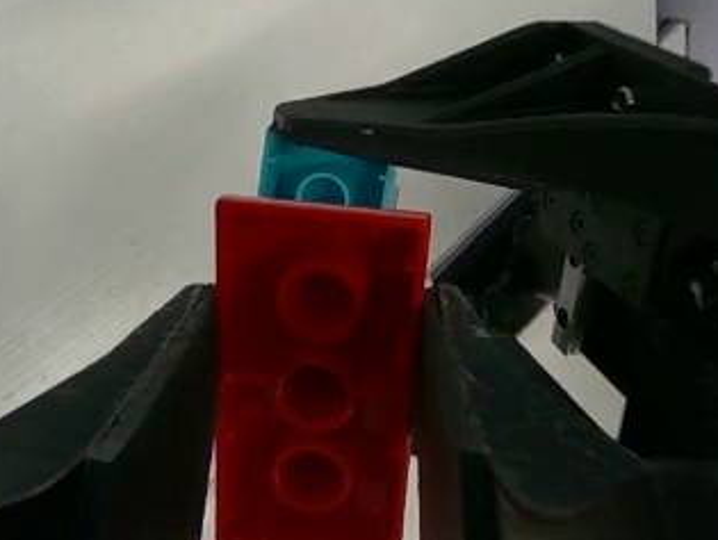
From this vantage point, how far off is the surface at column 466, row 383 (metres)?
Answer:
0.10
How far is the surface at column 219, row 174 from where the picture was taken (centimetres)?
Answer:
41
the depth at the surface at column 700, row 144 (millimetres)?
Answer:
165
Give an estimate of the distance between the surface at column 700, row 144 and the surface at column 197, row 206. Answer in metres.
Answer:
0.28
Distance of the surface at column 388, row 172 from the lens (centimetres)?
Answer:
21
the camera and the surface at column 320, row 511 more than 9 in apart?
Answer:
Nope
